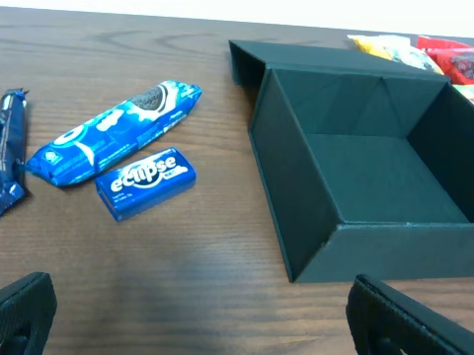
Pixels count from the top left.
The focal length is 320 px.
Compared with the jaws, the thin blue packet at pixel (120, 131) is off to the left.
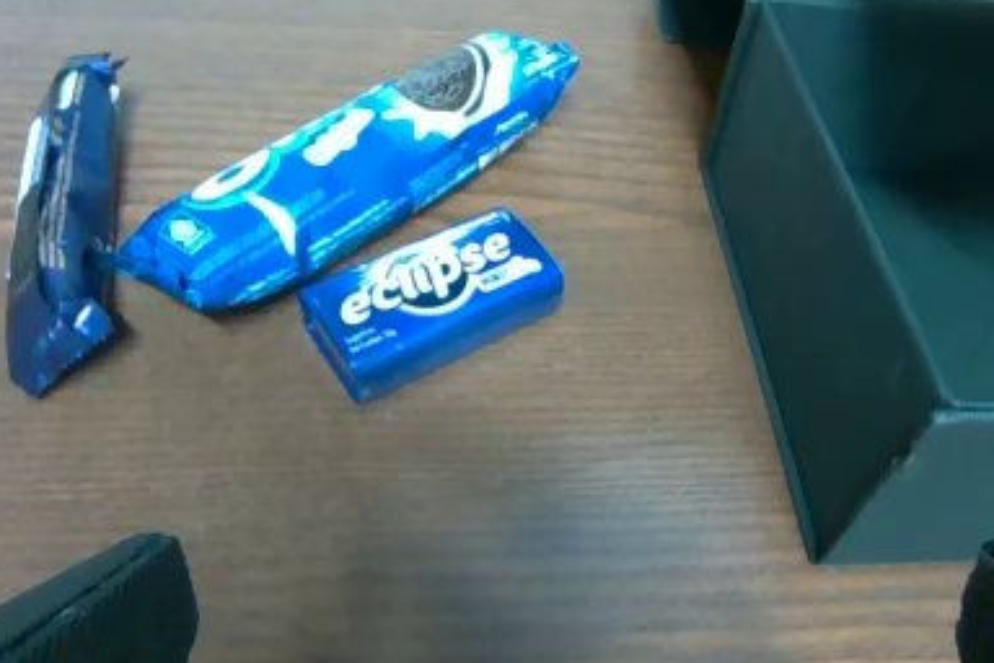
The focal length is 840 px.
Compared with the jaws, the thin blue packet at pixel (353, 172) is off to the left.
